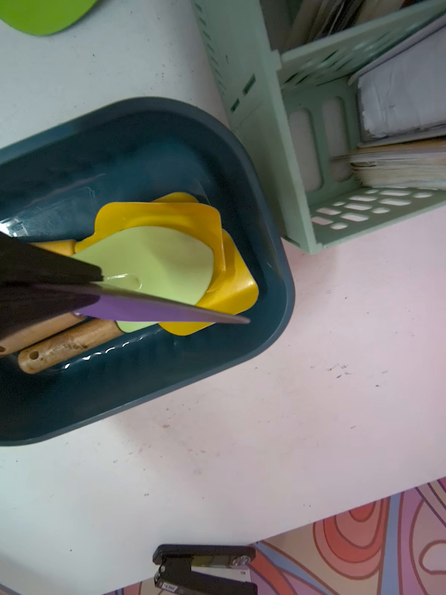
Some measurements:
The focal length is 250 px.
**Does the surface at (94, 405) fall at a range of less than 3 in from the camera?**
no

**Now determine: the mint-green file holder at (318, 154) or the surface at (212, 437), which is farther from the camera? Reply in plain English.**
The surface at (212, 437) is further.

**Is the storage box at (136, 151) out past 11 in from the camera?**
no

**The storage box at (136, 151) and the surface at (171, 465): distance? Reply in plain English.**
I'd say 14 in.

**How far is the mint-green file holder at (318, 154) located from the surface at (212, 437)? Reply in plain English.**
roughly 12 in

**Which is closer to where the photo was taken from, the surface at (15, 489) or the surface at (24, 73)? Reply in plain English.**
The surface at (24, 73) is closest.

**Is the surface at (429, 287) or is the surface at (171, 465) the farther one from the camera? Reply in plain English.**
The surface at (171, 465), by depth.

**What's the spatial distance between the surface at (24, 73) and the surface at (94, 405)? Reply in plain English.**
Around 9 in, point to point.

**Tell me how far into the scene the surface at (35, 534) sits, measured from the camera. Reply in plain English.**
It's about 14 in away.

